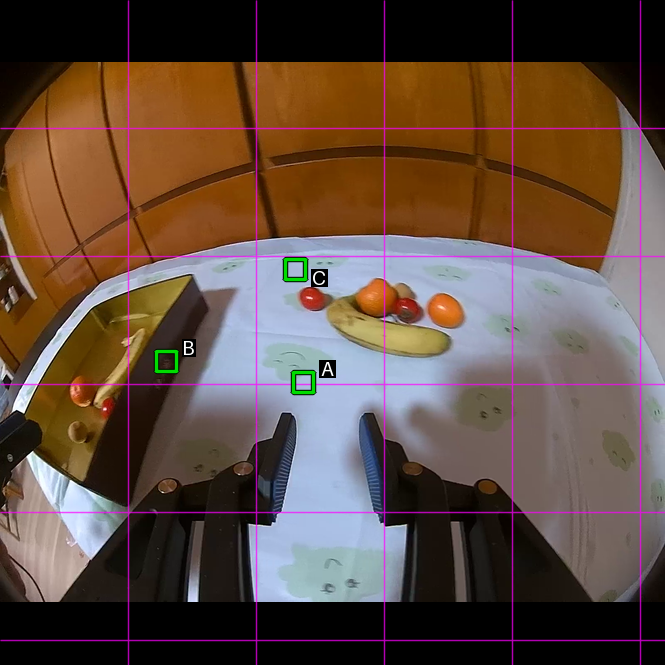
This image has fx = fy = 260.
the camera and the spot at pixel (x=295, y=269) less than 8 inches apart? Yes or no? no
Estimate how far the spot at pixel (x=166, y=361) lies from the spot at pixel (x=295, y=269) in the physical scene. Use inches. around 8.8 inches
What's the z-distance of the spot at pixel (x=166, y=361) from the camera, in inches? around 8.9 inches
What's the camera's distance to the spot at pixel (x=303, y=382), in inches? around 8.9 inches
